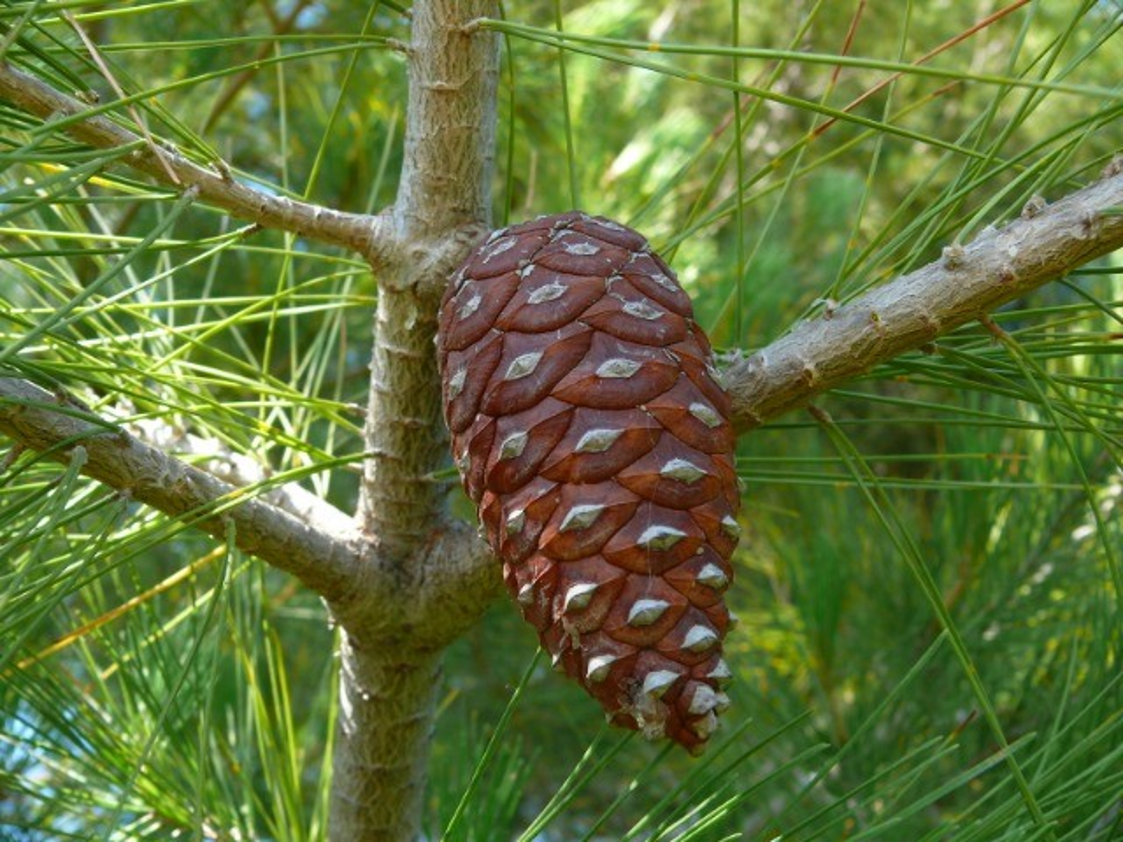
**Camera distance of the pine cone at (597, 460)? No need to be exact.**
0.38 m

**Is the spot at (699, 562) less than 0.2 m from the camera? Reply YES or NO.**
NO

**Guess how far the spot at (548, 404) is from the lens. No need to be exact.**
0.38 m

